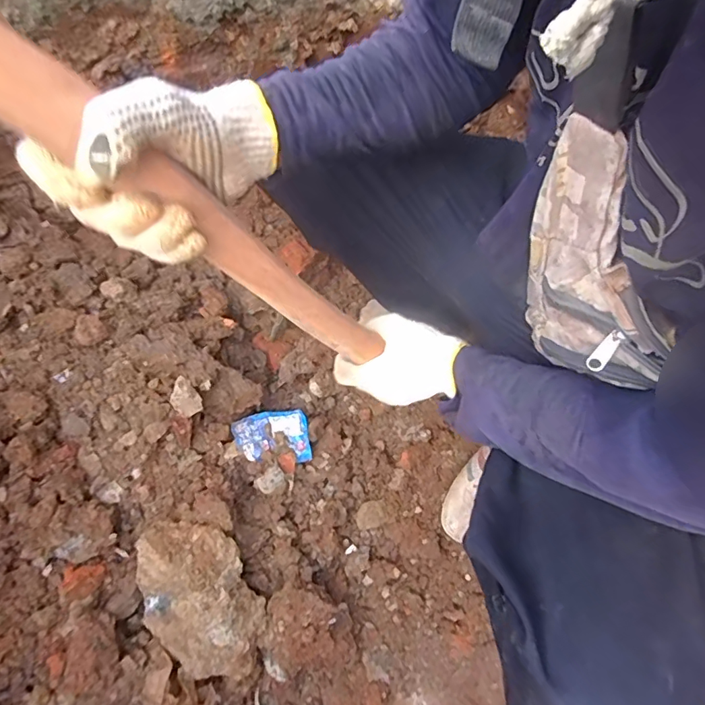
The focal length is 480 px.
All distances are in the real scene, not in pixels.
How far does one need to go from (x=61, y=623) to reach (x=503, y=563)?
504 millimetres

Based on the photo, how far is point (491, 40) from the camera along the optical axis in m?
0.309

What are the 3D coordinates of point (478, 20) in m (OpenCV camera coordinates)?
(0.079, -0.209, 0.302)

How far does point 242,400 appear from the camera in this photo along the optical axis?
61.8 cm

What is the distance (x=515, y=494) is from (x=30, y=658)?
55.7 centimetres

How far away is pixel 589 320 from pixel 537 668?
0.215 m

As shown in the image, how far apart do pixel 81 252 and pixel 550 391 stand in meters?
0.608

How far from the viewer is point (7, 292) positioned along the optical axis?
628 millimetres

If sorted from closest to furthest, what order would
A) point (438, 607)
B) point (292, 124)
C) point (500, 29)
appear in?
point (500, 29), point (292, 124), point (438, 607)

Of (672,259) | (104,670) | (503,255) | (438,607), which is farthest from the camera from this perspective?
(438,607)

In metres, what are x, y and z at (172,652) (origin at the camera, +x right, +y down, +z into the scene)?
(-0.205, 0.341, 0.547)

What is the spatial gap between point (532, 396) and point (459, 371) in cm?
8.1

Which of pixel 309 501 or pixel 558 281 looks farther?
pixel 309 501

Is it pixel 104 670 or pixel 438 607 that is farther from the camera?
pixel 438 607

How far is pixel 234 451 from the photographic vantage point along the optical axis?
2.039 ft

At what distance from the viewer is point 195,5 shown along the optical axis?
514mm

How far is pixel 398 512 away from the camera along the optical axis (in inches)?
25.98

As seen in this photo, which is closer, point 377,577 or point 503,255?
point 503,255

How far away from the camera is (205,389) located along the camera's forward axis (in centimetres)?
58.6

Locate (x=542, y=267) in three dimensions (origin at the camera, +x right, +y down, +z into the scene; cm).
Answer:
(13.5, -6.0, 34.1)

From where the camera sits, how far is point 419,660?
23.91 inches

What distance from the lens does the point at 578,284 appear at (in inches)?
12.27

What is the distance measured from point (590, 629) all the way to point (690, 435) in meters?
0.132
